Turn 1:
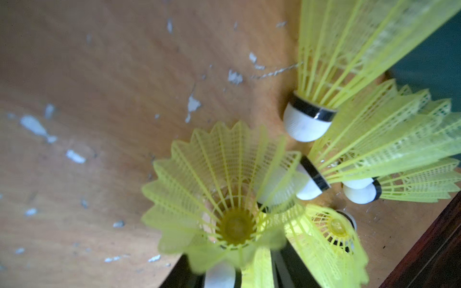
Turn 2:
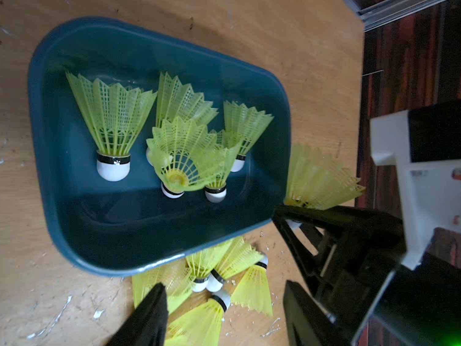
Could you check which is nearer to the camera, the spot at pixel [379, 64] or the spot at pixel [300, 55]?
spot at pixel [300, 55]
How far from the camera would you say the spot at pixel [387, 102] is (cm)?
59.7
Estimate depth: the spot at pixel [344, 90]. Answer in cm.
53.6
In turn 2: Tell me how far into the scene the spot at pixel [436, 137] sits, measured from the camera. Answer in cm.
11.9
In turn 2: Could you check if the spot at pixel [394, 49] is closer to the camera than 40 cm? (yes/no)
no
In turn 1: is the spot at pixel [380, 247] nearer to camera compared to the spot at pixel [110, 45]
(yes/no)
no
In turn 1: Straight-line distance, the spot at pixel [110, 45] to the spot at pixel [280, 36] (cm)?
7.7
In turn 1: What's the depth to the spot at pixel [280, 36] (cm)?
8.4
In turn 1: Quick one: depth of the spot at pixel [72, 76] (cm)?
6.0
